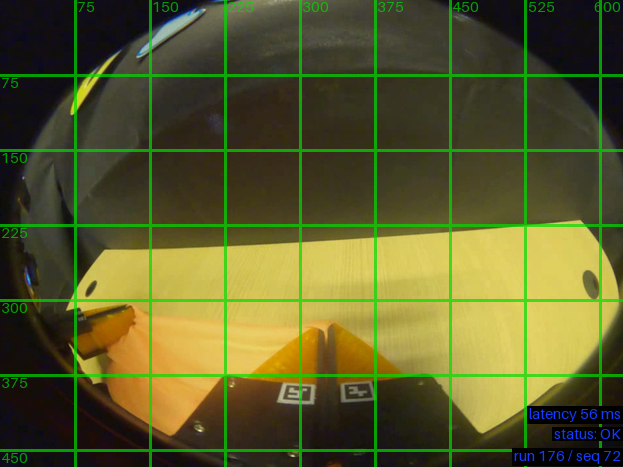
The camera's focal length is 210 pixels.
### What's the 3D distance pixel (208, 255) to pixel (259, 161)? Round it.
around 16cm

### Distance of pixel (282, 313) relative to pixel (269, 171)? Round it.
around 14cm

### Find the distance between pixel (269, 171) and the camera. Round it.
around 17cm

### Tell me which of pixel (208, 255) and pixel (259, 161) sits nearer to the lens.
pixel (259, 161)

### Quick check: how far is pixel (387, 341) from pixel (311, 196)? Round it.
around 15cm

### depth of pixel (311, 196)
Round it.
around 19cm

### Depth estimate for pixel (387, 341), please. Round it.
around 12cm

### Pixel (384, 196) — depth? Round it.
around 18cm

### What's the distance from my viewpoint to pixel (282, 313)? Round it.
around 16cm

